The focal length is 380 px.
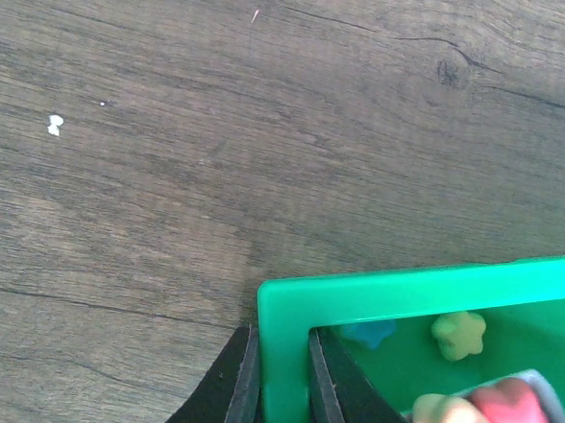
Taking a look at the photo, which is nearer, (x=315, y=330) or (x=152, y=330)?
(x=315, y=330)

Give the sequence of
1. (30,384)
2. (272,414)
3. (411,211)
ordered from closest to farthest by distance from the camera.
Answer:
(272,414) < (30,384) < (411,211)

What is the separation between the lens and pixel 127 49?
6.06 inches

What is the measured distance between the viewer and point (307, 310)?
0.081 meters

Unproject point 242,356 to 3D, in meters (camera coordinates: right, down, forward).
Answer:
(-0.008, 0.028, 0.073)

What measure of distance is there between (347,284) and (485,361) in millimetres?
111

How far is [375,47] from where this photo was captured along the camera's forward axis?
0.574ft

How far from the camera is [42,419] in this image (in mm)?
141

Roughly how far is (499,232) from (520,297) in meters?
0.106

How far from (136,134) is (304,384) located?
0.118m

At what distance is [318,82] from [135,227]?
10.1 cm

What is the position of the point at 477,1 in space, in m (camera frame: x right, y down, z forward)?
(0.098, -0.106, 0.187)

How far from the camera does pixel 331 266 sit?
165 millimetres

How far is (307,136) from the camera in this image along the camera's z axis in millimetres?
166

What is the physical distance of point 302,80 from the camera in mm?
167

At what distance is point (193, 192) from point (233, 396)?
108 millimetres

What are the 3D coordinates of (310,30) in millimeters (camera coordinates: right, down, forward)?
(13, -82, 170)

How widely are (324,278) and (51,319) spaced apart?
11.7 centimetres

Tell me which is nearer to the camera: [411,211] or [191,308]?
[191,308]

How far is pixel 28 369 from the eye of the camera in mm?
141

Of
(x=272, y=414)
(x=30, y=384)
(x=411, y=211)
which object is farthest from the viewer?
(x=411, y=211)

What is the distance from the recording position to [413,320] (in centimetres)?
15.8

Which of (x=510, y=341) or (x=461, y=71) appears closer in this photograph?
(x=510, y=341)
